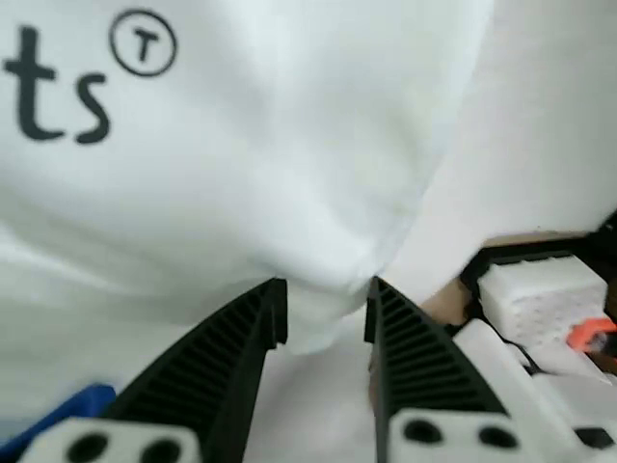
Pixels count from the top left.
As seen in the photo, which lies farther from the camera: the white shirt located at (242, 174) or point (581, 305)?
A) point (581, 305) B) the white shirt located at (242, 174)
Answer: A) point (581, 305)
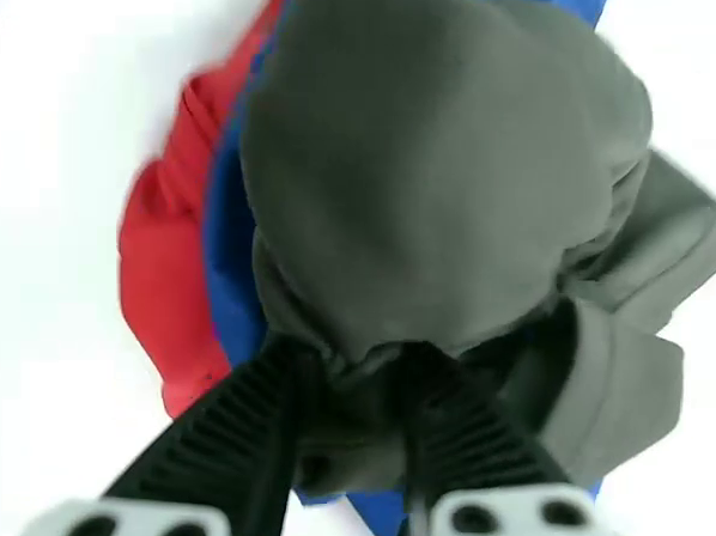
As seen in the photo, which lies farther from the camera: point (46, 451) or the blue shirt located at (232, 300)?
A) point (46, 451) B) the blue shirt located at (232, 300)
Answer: A) point (46, 451)
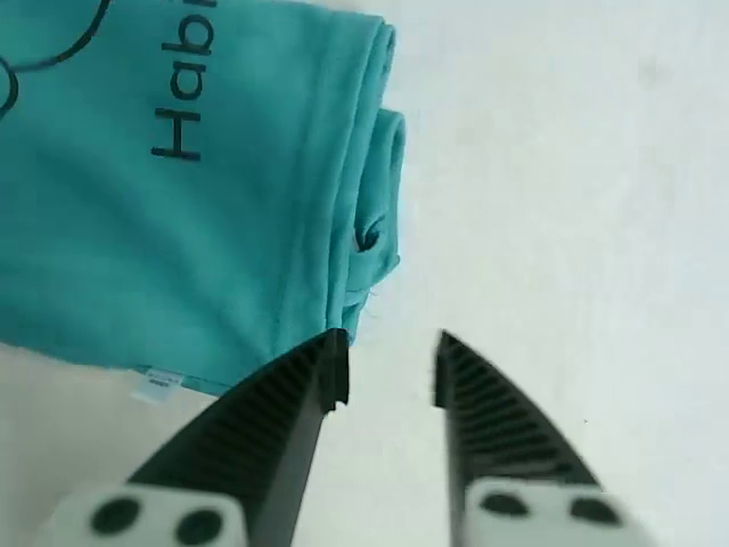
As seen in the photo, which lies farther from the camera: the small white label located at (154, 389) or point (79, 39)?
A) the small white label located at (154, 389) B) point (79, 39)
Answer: A) the small white label located at (154, 389)
